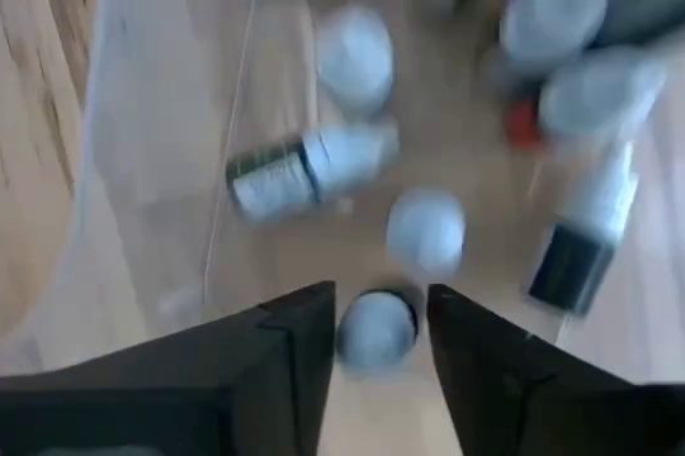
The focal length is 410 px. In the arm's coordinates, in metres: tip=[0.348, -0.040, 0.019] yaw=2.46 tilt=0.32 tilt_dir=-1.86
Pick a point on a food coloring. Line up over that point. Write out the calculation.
Food coloring: pixel (313, 165)
Going straight down, the gripper lands at: (389, 283)
Error right in the picture ≈ -0.020 m
Error up in the picture ≈ 0.035 m
Picture right, in the arm's axes = (cos(yaw), sin(yaw)) = (cos(2.46), sin(2.46)) = (-0.777, 0.630)
Picture up, in the arm's axes = (-sin(yaw), cos(yaw)) = (-0.630, -0.777)
Move = error right · picture right + error up · picture up = -0.020 · (-0.777, 0.630) + 0.035 · (-0.630, -0.777) = (-0.007, -0.040) m
Goal = tip + move = (0.348, -0.040) + (-0.007, -0.040) = (0.341, -0.080) m
Distance to move = √((-0.007)² + (-0.040)²) = 0.041 m
Lined up before the move (within 0.02 m)? 0.041 ≥ 0.02, so no
